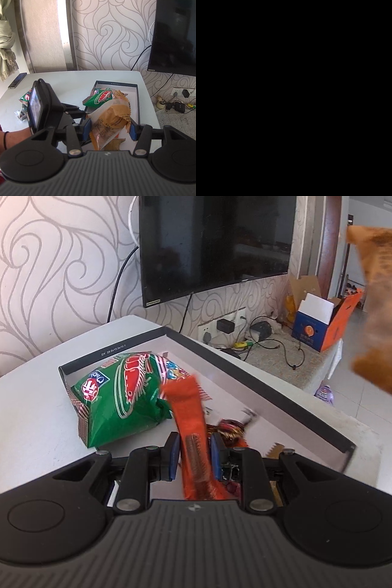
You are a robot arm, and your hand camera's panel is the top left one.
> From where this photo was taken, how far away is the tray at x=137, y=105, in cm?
About 36.2 cm.
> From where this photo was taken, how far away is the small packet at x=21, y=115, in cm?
About 36.3 cm.
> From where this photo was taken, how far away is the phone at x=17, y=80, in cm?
About 59.0 cm.
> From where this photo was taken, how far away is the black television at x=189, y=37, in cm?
About 39.3 cm.
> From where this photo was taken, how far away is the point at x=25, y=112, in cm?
About 37.1 cm.
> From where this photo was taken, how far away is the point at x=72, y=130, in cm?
About 8.7 cm.
